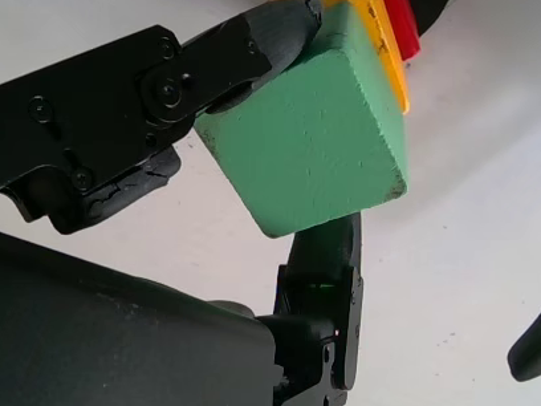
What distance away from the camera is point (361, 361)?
1.283 ft

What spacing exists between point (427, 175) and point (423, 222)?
32 mm

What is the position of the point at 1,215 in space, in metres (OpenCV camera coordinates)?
(-0.201, 0.009, 0.375)

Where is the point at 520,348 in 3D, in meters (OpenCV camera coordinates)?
(0.098, 0.057, 0.212)

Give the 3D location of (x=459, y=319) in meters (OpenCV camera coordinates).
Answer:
(0.124, 0.076, 0.352)

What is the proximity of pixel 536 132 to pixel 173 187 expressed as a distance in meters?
0.21

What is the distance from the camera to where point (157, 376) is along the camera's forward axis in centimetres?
7.1

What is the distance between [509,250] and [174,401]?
289 millimetres

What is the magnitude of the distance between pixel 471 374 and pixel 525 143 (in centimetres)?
18.1

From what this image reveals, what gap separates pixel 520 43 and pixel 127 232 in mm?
265

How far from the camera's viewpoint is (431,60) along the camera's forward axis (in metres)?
0.27

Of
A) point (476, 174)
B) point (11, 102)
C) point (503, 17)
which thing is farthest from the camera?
point (476, 174)

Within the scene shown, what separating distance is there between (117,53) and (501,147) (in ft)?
0.81

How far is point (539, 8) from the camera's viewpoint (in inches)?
9.68

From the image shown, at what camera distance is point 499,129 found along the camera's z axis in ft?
0.92

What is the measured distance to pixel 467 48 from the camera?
260 millimetres

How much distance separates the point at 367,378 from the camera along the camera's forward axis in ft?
1.31

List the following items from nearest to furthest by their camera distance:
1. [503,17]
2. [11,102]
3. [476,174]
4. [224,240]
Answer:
[11,102] → [503,17] → [476,174] → [224,240]

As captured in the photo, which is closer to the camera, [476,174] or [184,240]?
[476,174]

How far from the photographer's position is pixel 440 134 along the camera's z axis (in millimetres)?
285

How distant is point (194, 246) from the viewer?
0.37 metres
